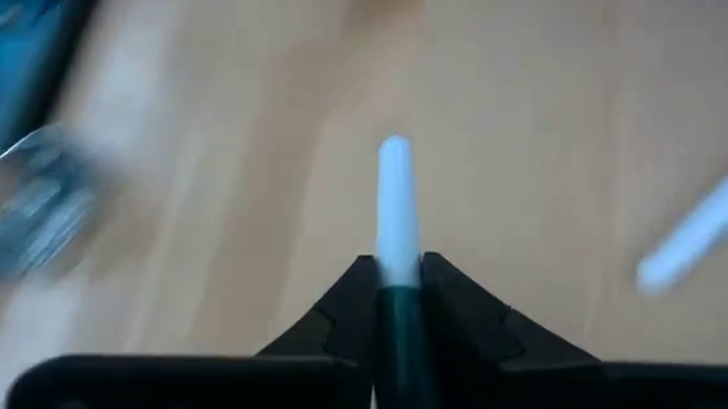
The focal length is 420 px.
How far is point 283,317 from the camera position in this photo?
0.639 ft

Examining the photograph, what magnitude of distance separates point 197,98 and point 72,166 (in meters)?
0.09

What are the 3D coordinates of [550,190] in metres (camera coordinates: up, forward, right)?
(0.006, 0.174, 0.076)

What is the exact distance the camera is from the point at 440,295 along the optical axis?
0.269ft

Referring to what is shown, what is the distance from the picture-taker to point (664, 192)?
0.16 meters

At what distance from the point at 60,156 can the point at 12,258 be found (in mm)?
69

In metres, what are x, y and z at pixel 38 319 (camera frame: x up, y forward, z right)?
(-0.070, 0.247, -0.196)

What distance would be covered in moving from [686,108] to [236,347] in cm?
21.7

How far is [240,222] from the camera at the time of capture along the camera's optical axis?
8.71 inches

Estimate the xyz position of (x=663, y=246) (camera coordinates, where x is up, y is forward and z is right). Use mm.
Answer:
(-15, 152, 107)

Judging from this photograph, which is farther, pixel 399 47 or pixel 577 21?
pixel 399 47

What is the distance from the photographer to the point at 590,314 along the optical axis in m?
0.15

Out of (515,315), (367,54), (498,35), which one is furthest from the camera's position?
(367,54)

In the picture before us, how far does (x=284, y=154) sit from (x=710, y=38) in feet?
0.64

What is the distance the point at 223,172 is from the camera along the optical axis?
23.6cm

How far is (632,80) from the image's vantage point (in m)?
0.18

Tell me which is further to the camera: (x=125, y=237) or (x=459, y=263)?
(x=125, y=237)

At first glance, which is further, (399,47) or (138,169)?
(138,169)

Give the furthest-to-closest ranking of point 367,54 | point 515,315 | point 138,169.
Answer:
point 138,169 > point 367,54 > point 515,315

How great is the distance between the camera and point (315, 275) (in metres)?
0.20

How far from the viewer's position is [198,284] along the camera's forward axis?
0.713ft

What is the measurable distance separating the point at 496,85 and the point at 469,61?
0.064 feet

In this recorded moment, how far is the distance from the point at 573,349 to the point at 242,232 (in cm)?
18.2
